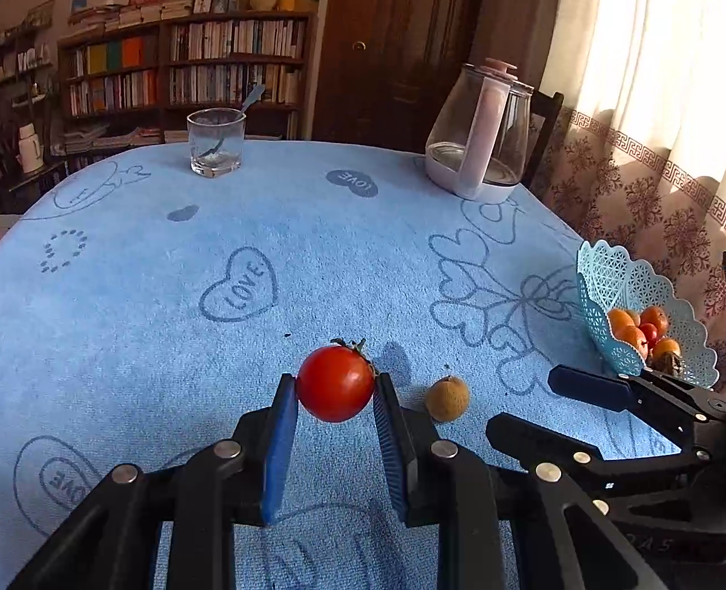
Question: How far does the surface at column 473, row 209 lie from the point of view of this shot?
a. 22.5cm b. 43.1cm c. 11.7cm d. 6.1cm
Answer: b.

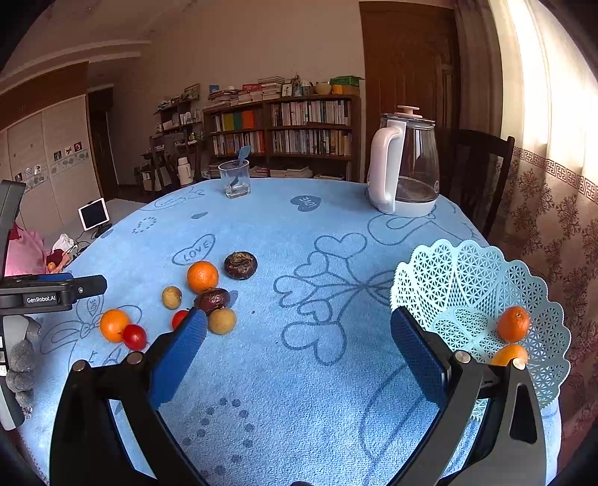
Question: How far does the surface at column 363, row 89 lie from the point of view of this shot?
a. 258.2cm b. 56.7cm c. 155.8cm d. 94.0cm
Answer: c.

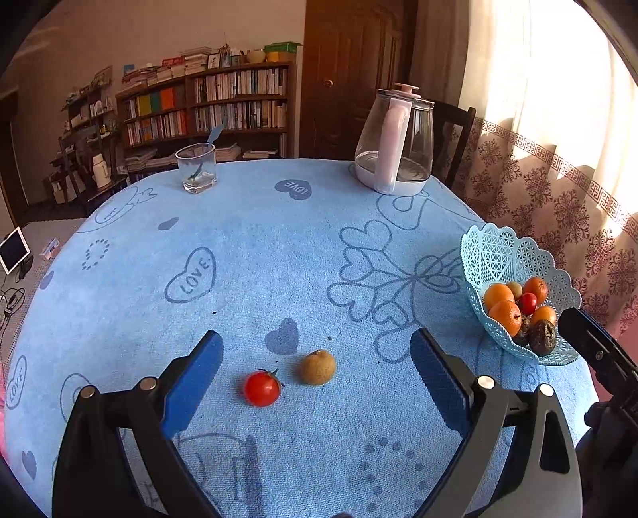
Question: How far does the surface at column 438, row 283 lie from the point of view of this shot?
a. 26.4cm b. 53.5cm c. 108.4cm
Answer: a.

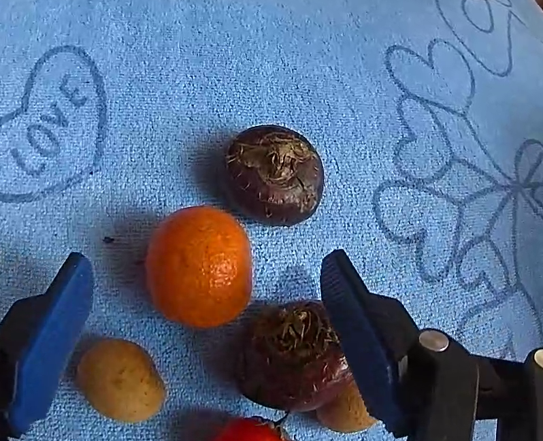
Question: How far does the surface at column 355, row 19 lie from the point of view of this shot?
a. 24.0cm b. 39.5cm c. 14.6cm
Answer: a.

